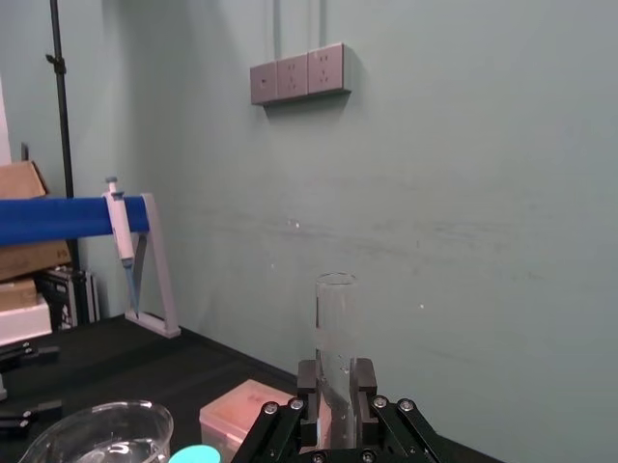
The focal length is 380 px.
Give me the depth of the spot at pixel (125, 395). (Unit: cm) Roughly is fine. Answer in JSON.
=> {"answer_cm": 54}
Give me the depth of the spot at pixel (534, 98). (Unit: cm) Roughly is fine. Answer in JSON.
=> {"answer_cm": 60}
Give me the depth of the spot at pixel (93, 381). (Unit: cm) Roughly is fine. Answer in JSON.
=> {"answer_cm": 57}
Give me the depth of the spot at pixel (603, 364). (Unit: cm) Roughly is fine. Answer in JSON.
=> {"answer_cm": 58}
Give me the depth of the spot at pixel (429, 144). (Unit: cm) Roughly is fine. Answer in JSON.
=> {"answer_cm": 71}
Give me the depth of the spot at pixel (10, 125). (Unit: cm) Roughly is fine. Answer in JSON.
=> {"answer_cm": 216}
